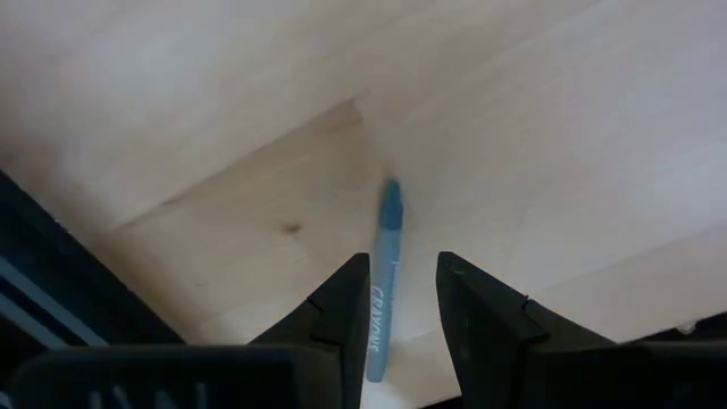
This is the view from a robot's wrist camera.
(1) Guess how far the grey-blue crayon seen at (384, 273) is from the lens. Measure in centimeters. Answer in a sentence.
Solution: The grey-blue crayon seen at (384, 273) appears at a camera distance of 13.2 cm.
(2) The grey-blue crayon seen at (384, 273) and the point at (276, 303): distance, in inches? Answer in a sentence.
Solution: The segment joining the grey-blue crayon seen at (384, 273) and the point at (276, 303) has a length of 1.8 in.
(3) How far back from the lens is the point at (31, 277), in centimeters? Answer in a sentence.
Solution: Along the camera's viewing axis, the point at (31, 277) is 11.7 cm out.
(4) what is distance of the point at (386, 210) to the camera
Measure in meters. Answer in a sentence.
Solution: The distance between the lens and the point at (386, 210) is 0.121 m.
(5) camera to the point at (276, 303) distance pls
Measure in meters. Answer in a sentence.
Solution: The range from the camera to the point at (276, 303) is 0.142 m.
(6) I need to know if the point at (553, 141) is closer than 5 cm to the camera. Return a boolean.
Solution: False
